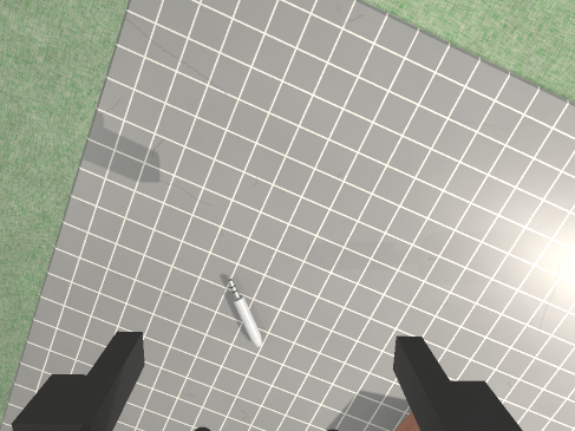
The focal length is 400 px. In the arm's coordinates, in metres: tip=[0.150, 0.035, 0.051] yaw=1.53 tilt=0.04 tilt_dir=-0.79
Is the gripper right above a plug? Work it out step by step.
Plug: at (246, 315)
Spot straight below the gripper: (274, 252)
Error right in the picture ≈ -0.017 m
Error up in the picture ≈ -0.042 m
Picture right, in the arm's axes = (cos(yaw), sin(yaw)) = (cos(1.53), sin(1.53)) = (0.041, 0.999)
Picture up, in the arm's axes = (-sin(yaw), cos(yaw)) = (-0.999, 0.041)
Move = error right × picture right + error up × picture up = -0.017 × (0.041, 0.999) + (-0.042) × (-0.999, 0.041) = (0.041, -0.019) m
New position = tip + move = (0.150, 0.035) + (0.041, -0.019) = (0.191, 0.016) m
Length of the move = √(0.041² + (-0.019)²) = 0.045 m
Lined up (within 0.02 m)? 0.045 ≥ 0.02, so no
